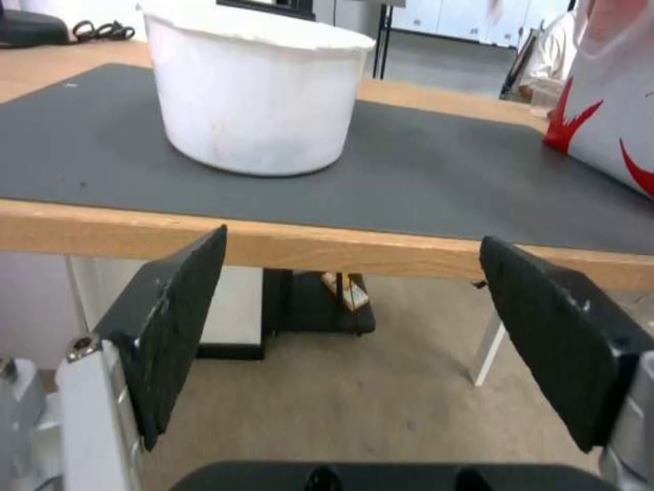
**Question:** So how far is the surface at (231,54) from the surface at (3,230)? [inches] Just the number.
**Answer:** 7.9

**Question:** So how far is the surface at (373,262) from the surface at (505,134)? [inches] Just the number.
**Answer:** 17.3

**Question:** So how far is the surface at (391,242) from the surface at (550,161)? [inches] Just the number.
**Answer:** 14.7

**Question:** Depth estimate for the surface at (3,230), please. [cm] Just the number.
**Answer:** 24.9

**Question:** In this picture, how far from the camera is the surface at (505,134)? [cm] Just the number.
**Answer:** 59.0

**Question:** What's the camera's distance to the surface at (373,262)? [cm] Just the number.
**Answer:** 29.1

